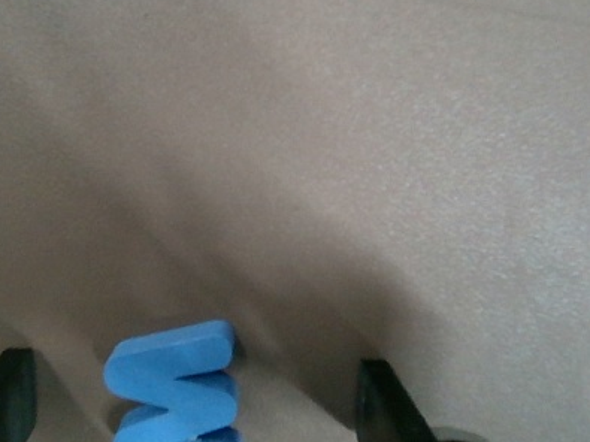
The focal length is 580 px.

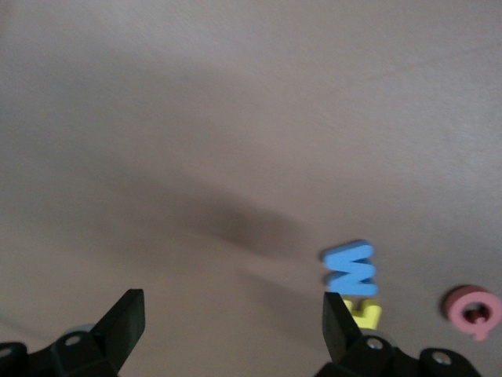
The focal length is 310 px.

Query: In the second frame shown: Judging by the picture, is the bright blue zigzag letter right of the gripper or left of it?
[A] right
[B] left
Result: [A]
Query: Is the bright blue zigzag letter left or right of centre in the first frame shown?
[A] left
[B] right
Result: [A]
